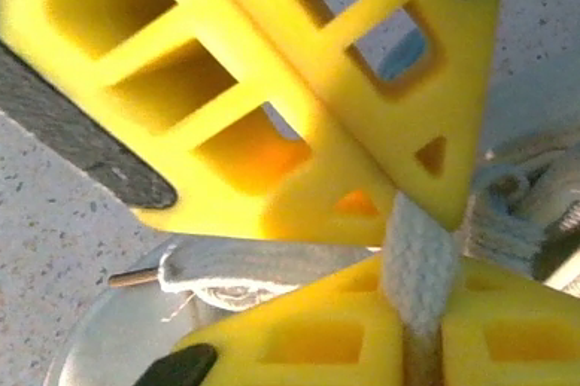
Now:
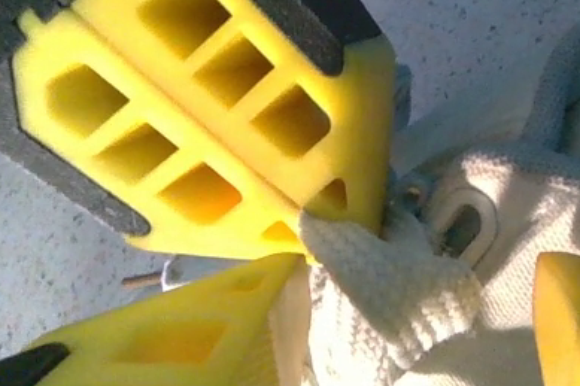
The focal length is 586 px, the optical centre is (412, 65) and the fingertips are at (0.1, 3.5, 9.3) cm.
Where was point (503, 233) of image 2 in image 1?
out of view
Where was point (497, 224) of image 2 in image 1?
out of view
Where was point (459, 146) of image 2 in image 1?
[540, 132]
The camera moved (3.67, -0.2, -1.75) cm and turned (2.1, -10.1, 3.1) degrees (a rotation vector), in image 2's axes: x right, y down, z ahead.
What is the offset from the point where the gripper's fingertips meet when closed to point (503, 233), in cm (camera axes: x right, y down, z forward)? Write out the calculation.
Same point in image 1: out of view, so can't triangulate
Depth ≈ 10.3 cm
Right of the camera = (x - centre x) * depth / focal length = (503 - 412) * 10.3 / 586 = 1.6 cm
Down from the camera = (y - centre y) * depth / focal length = (233 - 65) * 10.3 / 586 = 3.0 cm
From the fingertips = (right, down, depth) - fingertips = (1.6, 3.0, 10.3) - (0.1, 3.5, 9.3) = (1.5, -0.5, 1.0) cm
Between the fingers? maybe
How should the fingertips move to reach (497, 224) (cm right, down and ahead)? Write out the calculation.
Same point in image 1: out of view, so can't triangulate
Depth ≈ 10.3 cm
Right of the camera = (x - centre x) * depth / focal length = (497 - 412) * 10.3 / 586 = 1.5 cm
Down from the camera = (y - centre y) * depth / focal length = (224 - 65) * 10.3 / 586 = 2.8 cm
From the fingertips = (right, down, depth) - fingertips = (1.5, 2.8, 10.3) - (0.1, 3.5, 9.3) = (1.4, -0.7, 1.0) cm
Between the fingers? maybe
